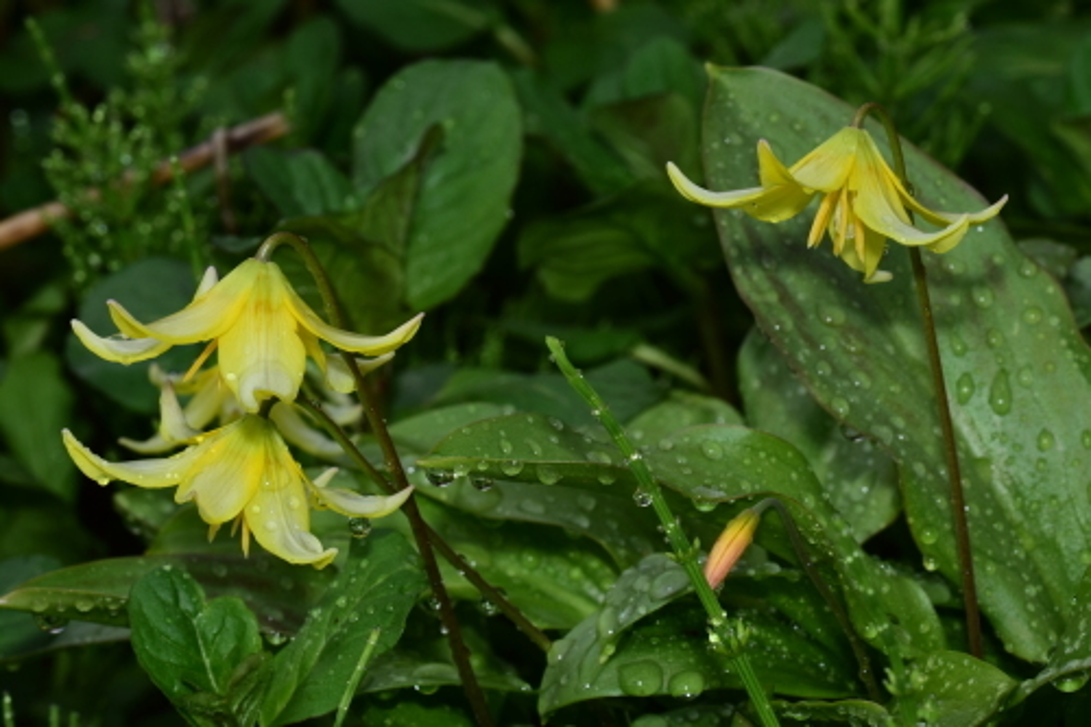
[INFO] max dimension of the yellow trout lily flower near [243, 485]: 57 mm
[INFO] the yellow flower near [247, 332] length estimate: 55 mm
